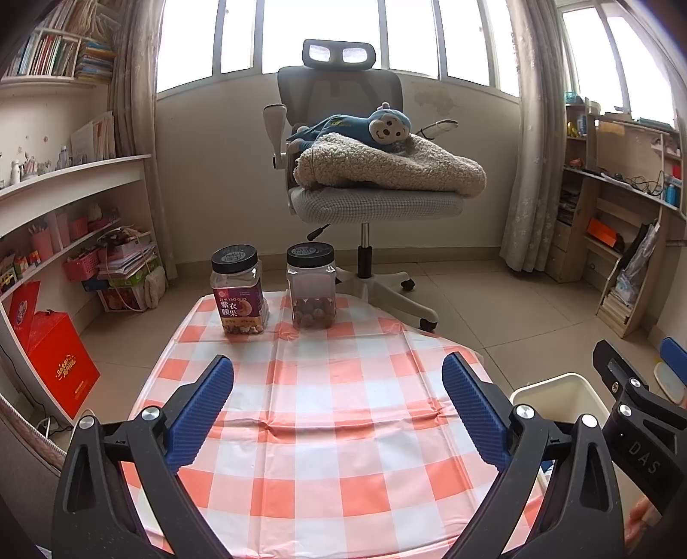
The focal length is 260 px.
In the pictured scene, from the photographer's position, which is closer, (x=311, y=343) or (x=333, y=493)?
(x=333, y=493)

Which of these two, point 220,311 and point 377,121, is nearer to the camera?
point 220,311

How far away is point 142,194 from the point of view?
103.3cm

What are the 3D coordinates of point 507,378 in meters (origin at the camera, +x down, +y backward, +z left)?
(0.301, -0.688, -0.547)

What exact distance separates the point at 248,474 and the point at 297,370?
0.204 meters

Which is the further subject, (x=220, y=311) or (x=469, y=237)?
(x=469, y=237)

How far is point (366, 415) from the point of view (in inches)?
13.91

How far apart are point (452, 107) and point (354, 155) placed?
1.044 m

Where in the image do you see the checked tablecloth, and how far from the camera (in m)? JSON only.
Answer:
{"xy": [326, 387], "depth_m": 0.405}

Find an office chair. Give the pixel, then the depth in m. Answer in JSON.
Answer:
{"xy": [365, 198], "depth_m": 0.573}

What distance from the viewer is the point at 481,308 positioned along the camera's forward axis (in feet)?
3.436

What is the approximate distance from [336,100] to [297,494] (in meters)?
1.184

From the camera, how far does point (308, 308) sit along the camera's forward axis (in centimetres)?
52.9

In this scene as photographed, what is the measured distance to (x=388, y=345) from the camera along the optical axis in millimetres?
485

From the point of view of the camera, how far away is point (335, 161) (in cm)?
55.0

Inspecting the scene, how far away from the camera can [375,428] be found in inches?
12.99

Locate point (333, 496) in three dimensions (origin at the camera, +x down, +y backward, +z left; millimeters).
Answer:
(252, -241, 5)

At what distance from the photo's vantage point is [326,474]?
0.269m

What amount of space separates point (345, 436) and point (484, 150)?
1567 millimetres
